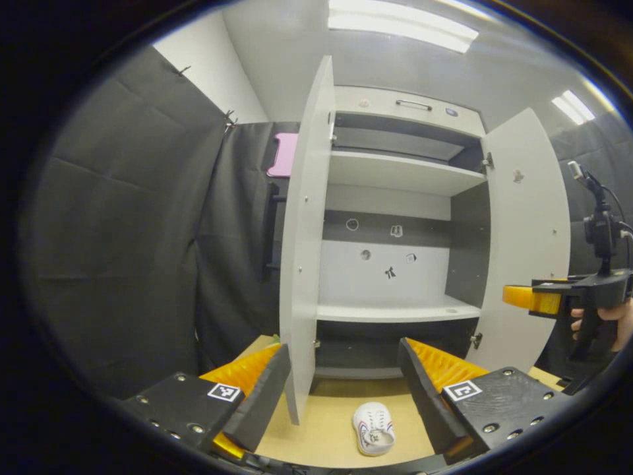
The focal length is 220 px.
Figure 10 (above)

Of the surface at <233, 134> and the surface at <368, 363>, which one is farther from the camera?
The surface at <233, 134>
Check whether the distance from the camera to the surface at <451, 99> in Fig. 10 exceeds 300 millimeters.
Yep
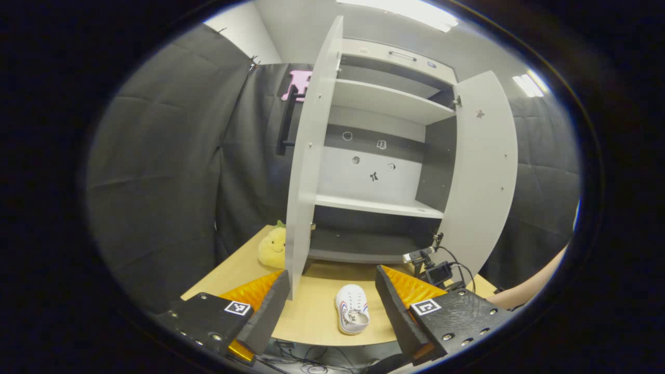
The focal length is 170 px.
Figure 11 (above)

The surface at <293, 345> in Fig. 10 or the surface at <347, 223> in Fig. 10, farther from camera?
The surface at <347, 223> in Fig. 10
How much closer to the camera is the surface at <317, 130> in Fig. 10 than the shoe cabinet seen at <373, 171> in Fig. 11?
436 millimeters
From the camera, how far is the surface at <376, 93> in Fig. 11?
Roughly 500 millimeters
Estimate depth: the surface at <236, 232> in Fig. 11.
Roughly 848 millimeters
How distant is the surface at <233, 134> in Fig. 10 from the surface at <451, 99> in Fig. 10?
Roughly 991 millimeters
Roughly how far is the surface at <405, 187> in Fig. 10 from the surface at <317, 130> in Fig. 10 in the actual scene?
Roughly 501 millimeters
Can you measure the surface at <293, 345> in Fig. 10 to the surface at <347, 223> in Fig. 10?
Roughly 558 millimeters
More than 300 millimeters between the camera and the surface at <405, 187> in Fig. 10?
Yep
